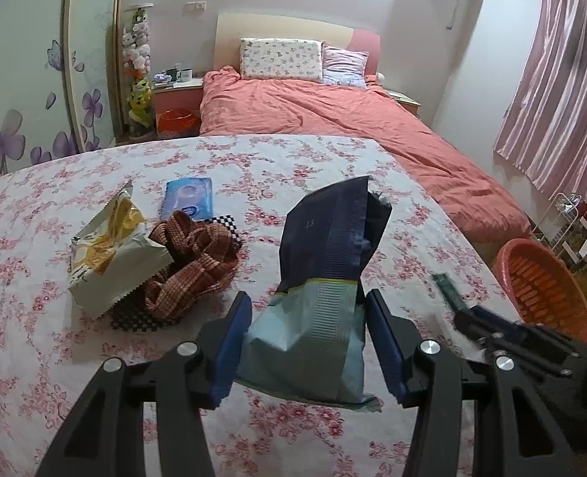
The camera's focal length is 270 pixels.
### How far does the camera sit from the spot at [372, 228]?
About 116 mm

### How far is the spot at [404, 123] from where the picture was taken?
About 1463 mm

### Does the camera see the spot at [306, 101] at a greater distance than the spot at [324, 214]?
Yes

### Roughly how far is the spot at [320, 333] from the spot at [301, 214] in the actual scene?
About 58 mm

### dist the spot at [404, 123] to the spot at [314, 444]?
About 1721 mm

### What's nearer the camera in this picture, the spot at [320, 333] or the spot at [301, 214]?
The spot at [320, 333]

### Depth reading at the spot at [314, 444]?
About 135 mm

